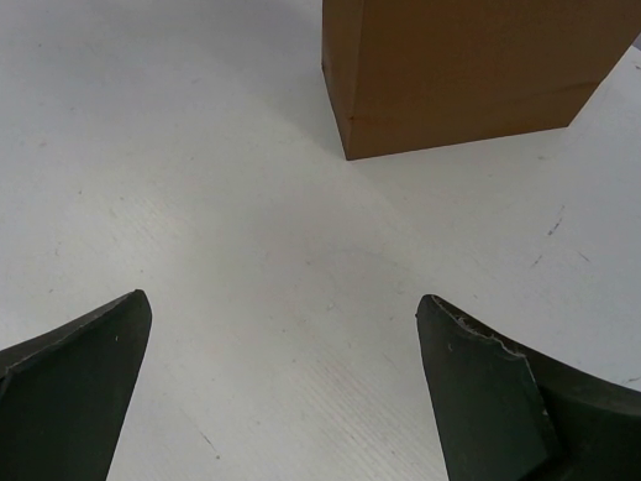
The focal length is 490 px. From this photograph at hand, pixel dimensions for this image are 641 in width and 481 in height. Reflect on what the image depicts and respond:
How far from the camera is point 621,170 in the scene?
434 mm

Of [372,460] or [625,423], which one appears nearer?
[625,423]

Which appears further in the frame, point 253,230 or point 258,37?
point 258,37

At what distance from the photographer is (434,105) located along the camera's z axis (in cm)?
38.6

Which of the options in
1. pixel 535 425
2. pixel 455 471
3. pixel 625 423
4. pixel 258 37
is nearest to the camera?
pixel 625 423

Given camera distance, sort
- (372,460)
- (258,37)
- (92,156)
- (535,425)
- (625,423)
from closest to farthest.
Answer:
(625,423) → (535,425) → (372,460) → (92,156) → (258,37)

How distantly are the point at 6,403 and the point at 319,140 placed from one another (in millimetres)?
385

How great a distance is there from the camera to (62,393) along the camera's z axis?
0.309 feet

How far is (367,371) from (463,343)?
251 mm

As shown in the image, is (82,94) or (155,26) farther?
(155,26)

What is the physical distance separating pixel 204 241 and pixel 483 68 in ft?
0.822

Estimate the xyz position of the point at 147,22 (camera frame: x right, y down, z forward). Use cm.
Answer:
(-18.0, -22.6, 49.8)

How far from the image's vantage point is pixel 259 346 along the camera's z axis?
0.357 meters

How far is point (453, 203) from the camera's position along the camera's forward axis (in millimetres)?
415

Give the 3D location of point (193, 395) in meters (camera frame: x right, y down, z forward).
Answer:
(-0.091, 0.111, 0.340)

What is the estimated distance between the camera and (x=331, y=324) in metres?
0.366

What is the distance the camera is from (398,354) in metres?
0.358

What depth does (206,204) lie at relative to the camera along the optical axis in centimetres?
40.8

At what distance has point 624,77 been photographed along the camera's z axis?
1.574 feet

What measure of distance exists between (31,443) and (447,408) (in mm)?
93

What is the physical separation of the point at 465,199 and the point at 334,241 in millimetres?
119

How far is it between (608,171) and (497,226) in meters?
0.121

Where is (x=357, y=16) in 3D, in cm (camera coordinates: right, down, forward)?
(2.3, -14.0, 30.6)
